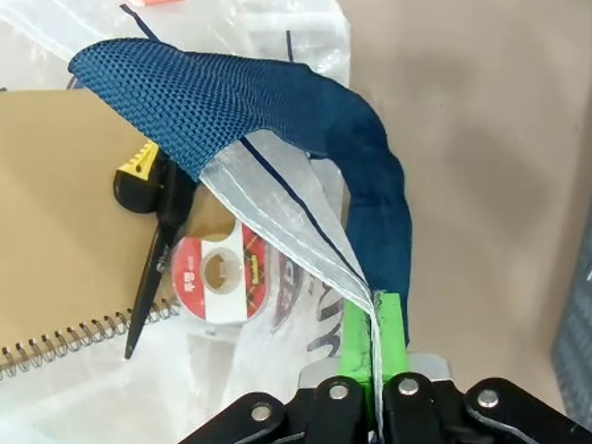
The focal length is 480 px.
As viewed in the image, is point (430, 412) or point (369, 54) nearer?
point (430, 412)

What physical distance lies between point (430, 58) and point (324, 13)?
0.185 ft

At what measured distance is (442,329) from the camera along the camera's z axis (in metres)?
0.24

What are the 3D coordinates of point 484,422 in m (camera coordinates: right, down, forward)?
(0.040, 0.042, 0.090)

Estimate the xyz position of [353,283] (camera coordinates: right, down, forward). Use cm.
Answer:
(1.5, 1.6, 12.8)

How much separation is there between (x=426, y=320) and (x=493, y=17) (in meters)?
0.16

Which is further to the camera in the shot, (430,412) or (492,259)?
(492,259)

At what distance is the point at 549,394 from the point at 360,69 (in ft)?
0.66

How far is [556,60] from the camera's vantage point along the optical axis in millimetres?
205

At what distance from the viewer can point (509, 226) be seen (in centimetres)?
22.3

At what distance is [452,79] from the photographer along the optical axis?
0.22m

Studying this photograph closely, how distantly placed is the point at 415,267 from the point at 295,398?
14.8 cm

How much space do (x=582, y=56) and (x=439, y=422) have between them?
202 millimetres

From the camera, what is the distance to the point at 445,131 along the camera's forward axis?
226 mm

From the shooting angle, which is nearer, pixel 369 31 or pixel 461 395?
pixel 461 395

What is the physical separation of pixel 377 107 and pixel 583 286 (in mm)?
133

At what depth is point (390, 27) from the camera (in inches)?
8.91

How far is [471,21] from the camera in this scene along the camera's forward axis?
21.5 cm

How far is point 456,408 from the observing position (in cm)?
9.8

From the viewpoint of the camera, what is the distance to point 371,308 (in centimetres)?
12.5

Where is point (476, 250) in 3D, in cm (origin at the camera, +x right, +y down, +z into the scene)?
(9.0, 1.4, 22.9)
